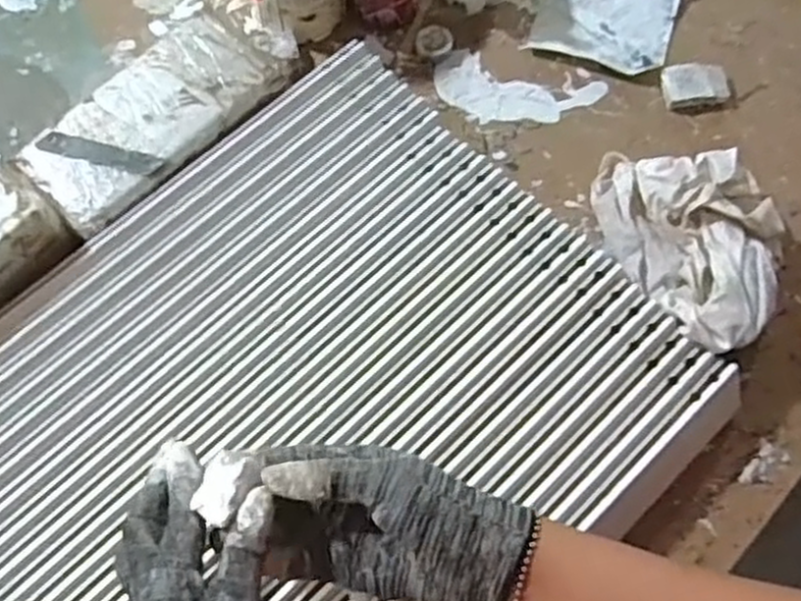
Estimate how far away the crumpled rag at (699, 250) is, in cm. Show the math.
Edge pixels: (717, 149), (717, 354)
Real span ≈ 15.6 cm
Span in the image = 354 - 149 = 205 px
Focal length ≈ 780 px
Distance from the camera = focal length × real span / span in the image = 780 × 15.6 / 205 = 59.4 cm
